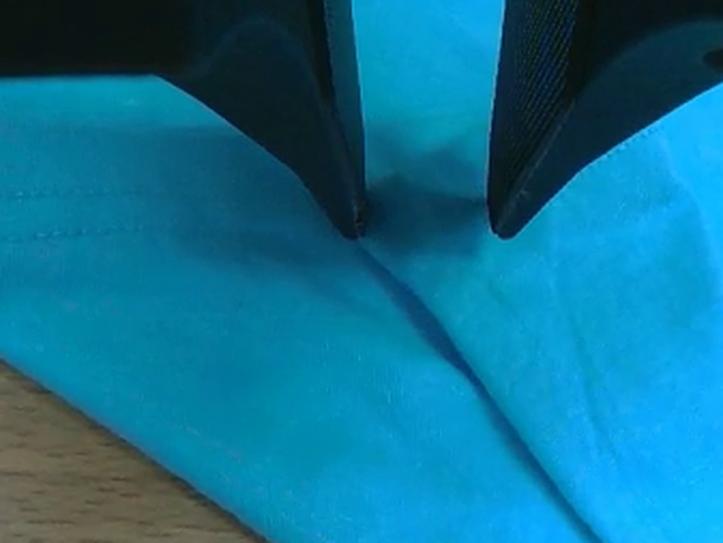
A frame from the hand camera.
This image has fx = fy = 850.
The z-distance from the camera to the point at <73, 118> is 0.144 m.
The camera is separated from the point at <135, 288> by 0.133 m.
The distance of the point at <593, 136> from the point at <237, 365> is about 0.064 m.
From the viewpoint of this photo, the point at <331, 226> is 0.149 m away.
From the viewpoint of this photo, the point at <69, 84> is 0.147 m away.
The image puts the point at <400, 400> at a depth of 0.136 m.
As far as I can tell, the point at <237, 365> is 0.131 m from the camera.
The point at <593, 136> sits 0.099 m from the camera.
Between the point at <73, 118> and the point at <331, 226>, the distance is 0.046 m.
